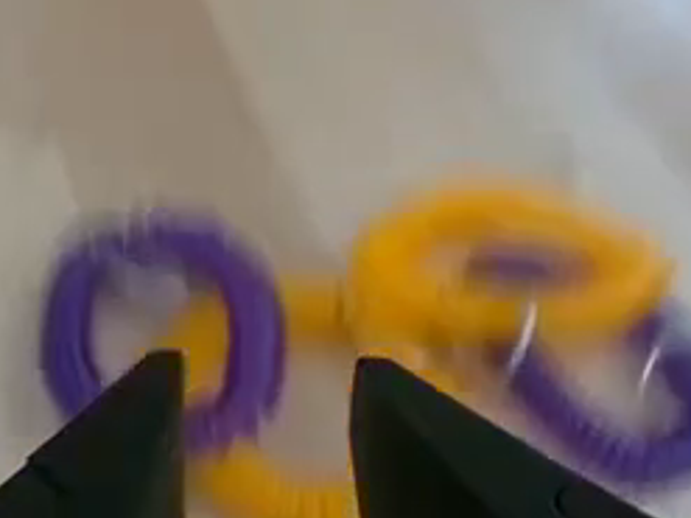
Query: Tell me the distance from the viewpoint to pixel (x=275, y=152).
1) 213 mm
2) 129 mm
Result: 1
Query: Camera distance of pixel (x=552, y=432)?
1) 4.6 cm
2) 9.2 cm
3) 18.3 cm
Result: 3
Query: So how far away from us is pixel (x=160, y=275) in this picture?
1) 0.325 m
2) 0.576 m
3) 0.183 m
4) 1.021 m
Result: 3
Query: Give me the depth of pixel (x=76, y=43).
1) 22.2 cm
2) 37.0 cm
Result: 1
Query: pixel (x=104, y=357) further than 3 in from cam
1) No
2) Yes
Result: 2
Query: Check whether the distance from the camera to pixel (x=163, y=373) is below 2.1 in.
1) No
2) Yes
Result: 1
